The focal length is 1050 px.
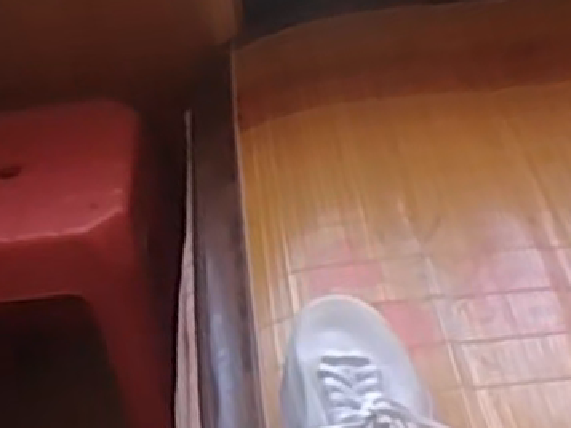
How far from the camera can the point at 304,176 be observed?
103.0 cm

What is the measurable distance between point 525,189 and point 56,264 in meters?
0.482

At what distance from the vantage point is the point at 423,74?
1165 mm

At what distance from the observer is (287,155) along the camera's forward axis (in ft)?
3.504

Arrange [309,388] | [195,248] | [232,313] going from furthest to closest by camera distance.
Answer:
[195,248], [232,313], [309,388]

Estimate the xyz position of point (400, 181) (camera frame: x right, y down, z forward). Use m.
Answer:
(0.110, -0.031, 1.007)

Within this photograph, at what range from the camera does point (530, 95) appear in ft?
3.676

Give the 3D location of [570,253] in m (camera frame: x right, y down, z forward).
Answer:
(0.246, 0.034, 0.916)

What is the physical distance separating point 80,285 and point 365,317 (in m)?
0.420

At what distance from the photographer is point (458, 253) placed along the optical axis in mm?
920

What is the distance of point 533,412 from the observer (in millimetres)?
768

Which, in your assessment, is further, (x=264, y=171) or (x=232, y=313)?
(x=264, y=171)

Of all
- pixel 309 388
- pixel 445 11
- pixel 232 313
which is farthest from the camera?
pixel 445 11

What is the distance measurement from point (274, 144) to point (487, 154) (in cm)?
21.5

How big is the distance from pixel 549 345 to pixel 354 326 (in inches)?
6.69

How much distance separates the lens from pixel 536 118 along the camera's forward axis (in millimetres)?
1085

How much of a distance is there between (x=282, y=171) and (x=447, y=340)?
290 millimetres

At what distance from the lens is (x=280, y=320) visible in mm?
873

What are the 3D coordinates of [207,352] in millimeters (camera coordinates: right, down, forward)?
(-66, 117, 889)

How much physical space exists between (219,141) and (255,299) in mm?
296

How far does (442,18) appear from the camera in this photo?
129.0 centimetres

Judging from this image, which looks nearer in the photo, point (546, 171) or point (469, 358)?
point (469, 358)

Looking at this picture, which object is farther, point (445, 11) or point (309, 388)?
point (445, 11)
